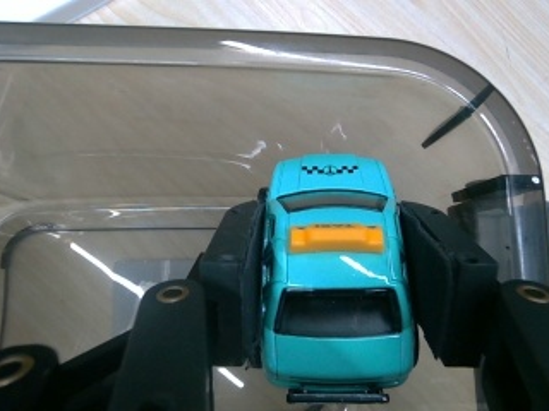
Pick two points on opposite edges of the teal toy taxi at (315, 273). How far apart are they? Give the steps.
Actual size ≈ 3.2 cm
Endpoints: (263, 273), (407, 273)
Size in the image = 407 − 263 = 144 px
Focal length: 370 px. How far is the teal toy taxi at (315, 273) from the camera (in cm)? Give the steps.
Depth = focal length × actual size ÷ size in the image = 370 × 3.2 ÷ 144 = 8.2 cm
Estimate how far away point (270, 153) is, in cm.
21.4
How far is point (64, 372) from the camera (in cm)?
6.0
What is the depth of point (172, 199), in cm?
20.6
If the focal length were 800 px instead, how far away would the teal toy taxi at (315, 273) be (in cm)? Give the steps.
Depth = focal length × actual size ÷ size in the image = 800 × 3.2 ÷ 144 = 17.8 cm
